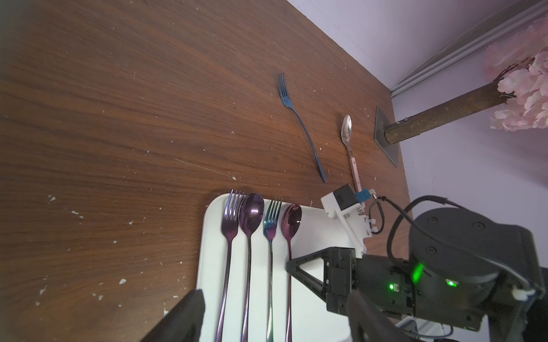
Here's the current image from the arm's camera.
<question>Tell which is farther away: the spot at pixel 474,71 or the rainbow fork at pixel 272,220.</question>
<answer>The spot at pixel 474,71 is deeper.</answer>
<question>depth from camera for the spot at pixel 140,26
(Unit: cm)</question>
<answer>Looks like 27.7 centimetres.</answer>
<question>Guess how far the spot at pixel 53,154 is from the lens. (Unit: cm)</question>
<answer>It's roughly 19.0 centimetres from the lens.</answer>
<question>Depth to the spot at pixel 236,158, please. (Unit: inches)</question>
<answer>Maybe 12.5 inches.</answer>
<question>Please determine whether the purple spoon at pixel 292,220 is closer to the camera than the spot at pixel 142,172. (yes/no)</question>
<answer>No.</answer>
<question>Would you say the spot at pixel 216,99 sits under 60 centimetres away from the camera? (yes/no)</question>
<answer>Yes.</answer>
